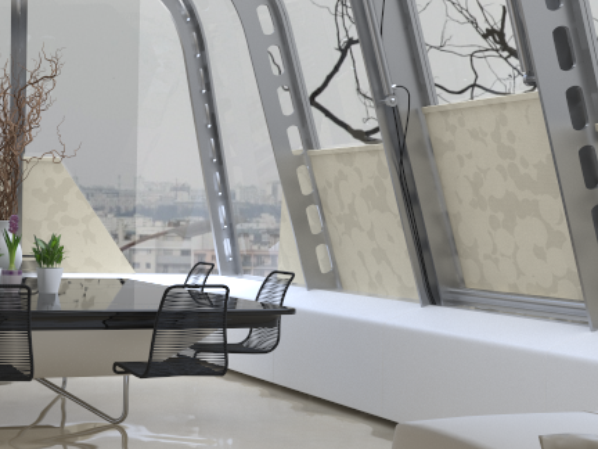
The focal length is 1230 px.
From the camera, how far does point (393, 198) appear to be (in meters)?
8.07

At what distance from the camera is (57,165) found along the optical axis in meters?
10.3

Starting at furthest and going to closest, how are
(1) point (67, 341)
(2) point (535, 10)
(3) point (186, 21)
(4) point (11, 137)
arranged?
(3) point (186, 21) → (4) point (11, 137) → (1) point (67, 341) → (2) point (535, 10)

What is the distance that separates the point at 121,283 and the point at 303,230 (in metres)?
1.39

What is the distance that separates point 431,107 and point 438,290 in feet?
3.72

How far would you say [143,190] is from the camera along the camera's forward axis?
10.5 meters

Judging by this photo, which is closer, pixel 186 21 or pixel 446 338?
pixel 446 338

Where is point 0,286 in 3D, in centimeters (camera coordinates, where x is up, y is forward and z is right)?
(-28, 549, -136)

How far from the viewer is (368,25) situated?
24.0ft

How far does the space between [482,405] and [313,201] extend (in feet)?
9.14

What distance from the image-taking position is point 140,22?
10091 mm

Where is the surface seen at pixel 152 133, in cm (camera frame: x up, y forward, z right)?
(77, 1041, -124)

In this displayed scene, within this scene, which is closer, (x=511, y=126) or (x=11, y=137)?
(x=511, y=126)

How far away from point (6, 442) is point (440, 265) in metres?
2.81

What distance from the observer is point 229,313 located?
21.2 feet

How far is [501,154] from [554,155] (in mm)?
797

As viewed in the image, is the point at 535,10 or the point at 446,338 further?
the point at 446,338

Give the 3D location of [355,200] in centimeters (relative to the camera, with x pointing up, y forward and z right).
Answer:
(17, 853, 38)

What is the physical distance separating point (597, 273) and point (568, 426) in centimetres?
389

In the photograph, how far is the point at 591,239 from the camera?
623 centimetres

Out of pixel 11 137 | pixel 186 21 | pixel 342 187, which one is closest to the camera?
pixel 11 137

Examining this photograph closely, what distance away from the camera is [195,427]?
722cm

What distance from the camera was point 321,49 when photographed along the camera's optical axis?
850 centimetres
